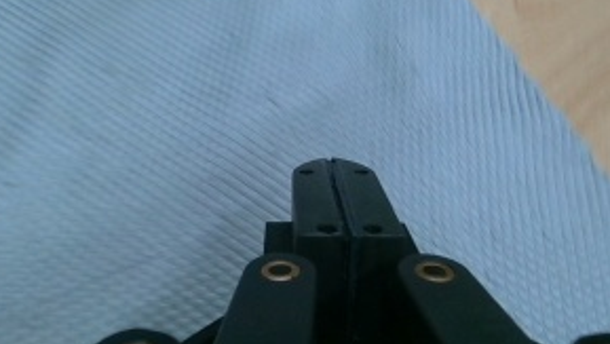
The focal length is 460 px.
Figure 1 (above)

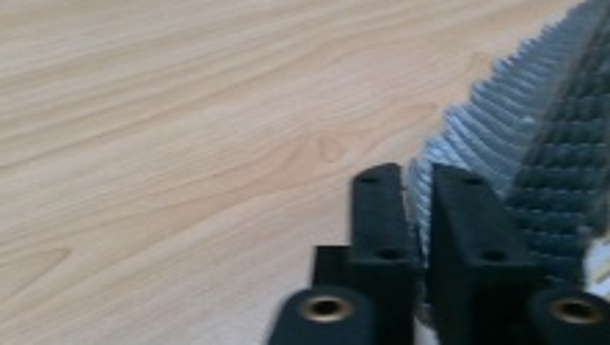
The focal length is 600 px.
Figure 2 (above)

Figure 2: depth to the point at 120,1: 31.4 cm
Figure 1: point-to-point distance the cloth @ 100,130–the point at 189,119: 2.7 cm
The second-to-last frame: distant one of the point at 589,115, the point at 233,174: the point at 589,115
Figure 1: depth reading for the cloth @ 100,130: 13.8 cm
